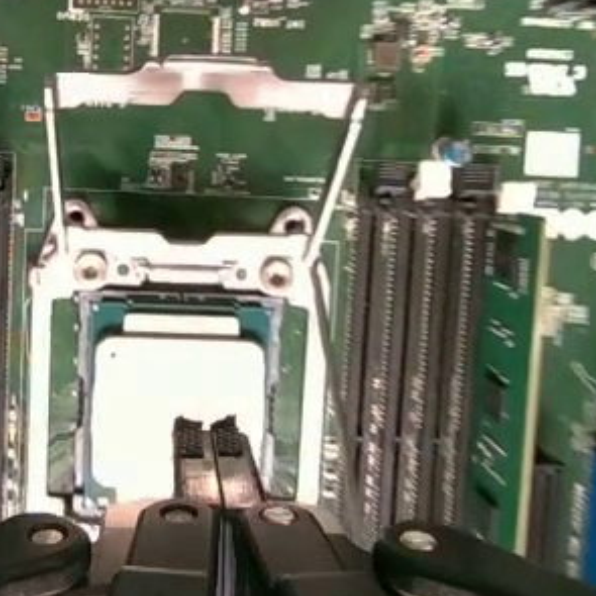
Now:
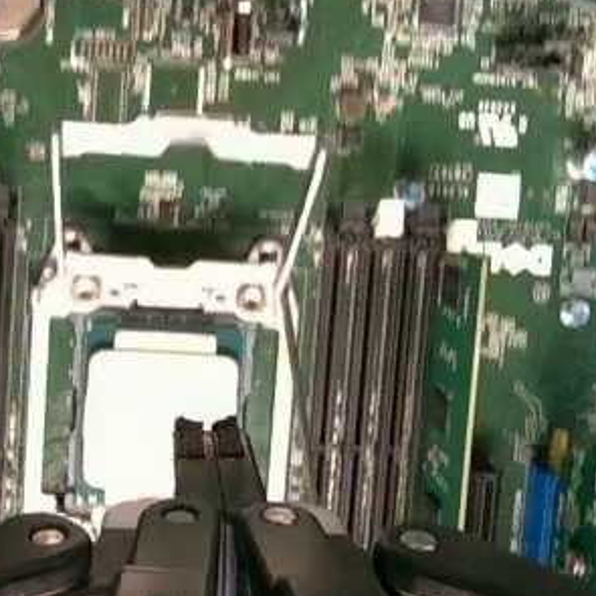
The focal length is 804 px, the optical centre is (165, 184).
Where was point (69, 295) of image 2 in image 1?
[72, 275]
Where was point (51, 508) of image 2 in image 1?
[57, 510]
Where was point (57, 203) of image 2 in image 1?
[54, 168]
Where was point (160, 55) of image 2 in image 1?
[169, 2]
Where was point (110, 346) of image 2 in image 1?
[119, 330]
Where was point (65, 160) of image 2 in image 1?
[62, 113]
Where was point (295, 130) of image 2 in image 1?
[325, 78]
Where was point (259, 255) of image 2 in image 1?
[285, 225]
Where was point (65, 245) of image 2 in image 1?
[66, 218]
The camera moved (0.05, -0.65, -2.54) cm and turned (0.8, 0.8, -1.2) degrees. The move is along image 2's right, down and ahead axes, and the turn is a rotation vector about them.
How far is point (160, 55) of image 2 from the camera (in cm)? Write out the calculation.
Same point in image 1: (169, 2)
Lens distortion: small
Without the rotation = (169, 2) rotated by (-0.8, -0.8, 1.2) degrees = (161, 14)
Disparity in y = 14 - 55 = -41 px
Pixels from centre = 14 - 184 = -170 px
Depth = (focal length * move down - pixels from centre * move ahead) / disparity = (804 * (-0.65) - (-170) * (-2.54)) / (-41) = (-522.6 - 431.8) / (-41) = -954.4 / (-41) = 23.3 cm
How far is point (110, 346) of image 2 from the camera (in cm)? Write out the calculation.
Same point in image 1: (119, 330)
Lens distortion: small
Without the rotation = (119, 330) rotated by (-0.8, -0.8, 1.2) degrees = (104, 341)
Disparity in x = 104 - 110 = -6 px, too small to triangulate
Depth by eye ≈ 22.7 cm
